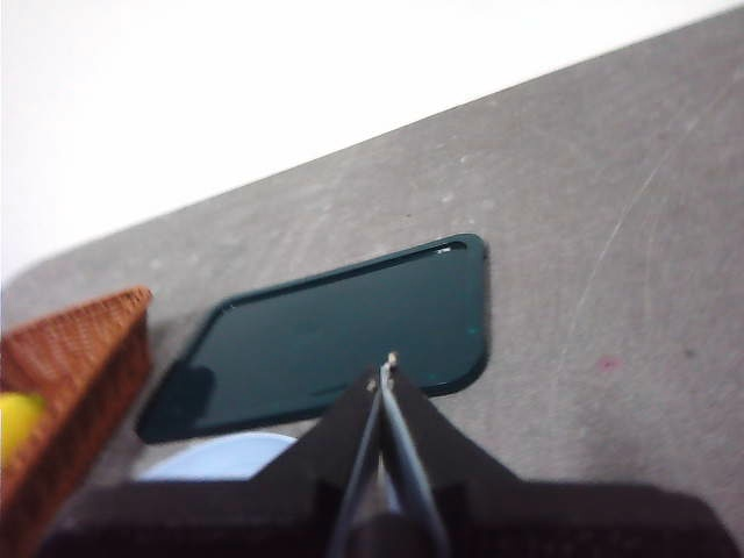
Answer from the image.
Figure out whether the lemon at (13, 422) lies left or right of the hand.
Left, I think.
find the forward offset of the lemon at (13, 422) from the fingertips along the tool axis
About 202 millimeters, forward only.
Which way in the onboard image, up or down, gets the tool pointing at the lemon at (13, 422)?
Down, in the camera frame.
